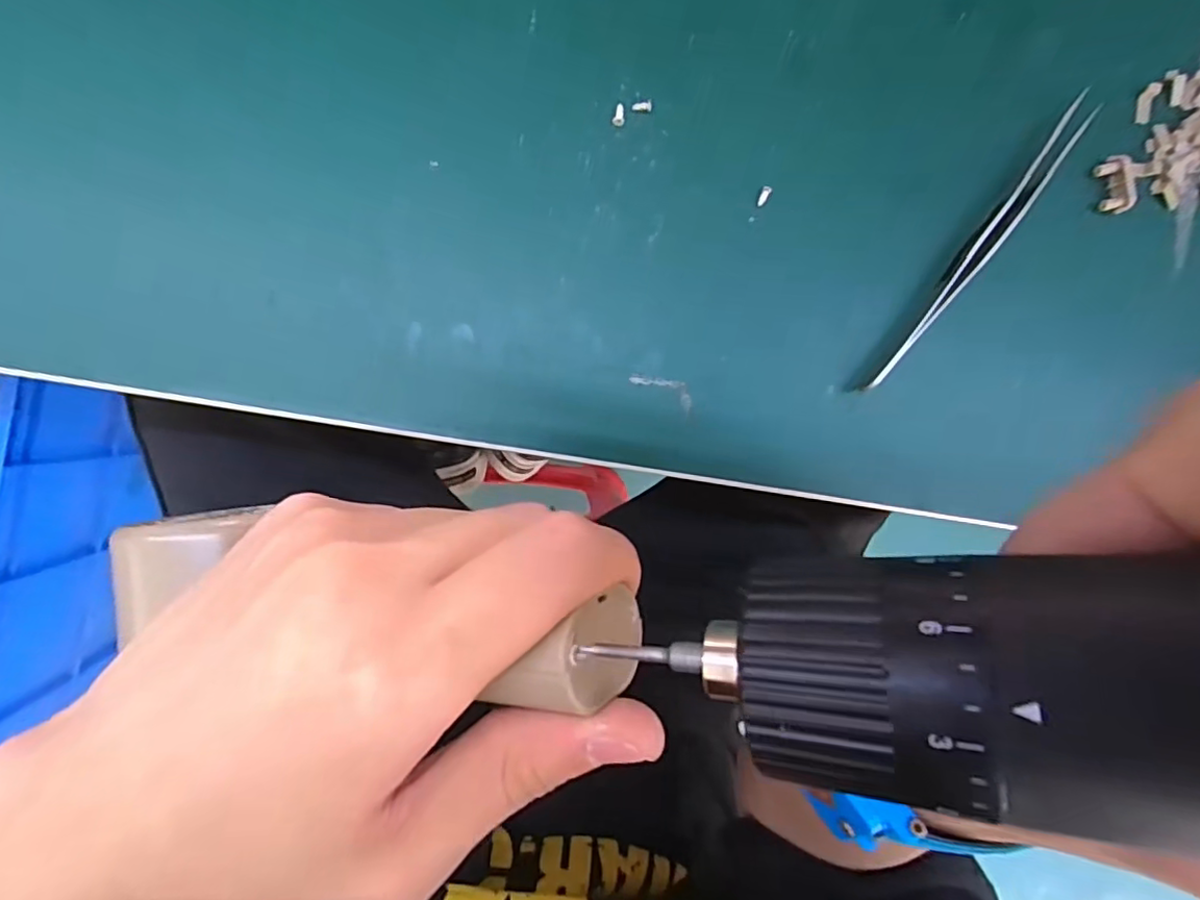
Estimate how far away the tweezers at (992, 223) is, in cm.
20.9
